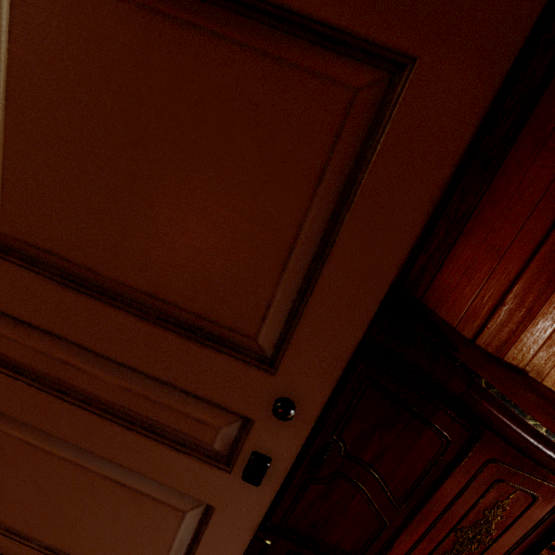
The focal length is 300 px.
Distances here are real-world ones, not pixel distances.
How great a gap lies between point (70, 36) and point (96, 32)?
0.06 metres

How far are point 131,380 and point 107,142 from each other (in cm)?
60

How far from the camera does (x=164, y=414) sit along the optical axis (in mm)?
819

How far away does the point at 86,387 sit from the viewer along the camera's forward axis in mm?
836

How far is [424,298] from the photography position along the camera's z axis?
51.4 inches

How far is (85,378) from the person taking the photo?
0.83 m

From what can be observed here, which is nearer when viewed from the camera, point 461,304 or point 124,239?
point 124,239

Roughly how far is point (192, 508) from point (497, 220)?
1496 millimetres

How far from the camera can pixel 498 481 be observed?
92 centimetres

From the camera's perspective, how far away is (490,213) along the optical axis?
1.17m

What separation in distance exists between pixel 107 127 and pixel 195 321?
0.46 meters

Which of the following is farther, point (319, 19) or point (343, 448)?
point (343, 448)

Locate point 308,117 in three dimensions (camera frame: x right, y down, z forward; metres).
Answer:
(0.06, -0.30, 0.55)

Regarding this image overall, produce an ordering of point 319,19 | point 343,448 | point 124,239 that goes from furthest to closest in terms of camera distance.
point 343,448 > point 124,239 > point 319,19

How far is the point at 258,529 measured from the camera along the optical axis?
1128 millimetres

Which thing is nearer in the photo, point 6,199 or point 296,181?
point 296,181

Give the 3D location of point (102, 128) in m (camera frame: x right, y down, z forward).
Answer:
(-0.36, -0.31, 0.61)

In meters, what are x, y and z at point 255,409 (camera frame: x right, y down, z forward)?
(-0.06, 0.34, 0.77)

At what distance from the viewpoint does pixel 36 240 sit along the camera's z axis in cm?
72

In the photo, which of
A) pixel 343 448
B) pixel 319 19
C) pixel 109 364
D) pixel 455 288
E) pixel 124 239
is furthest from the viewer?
pixel 455 288

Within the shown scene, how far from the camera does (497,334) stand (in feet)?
4.26

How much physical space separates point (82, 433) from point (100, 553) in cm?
54

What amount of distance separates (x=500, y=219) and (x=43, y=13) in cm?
148
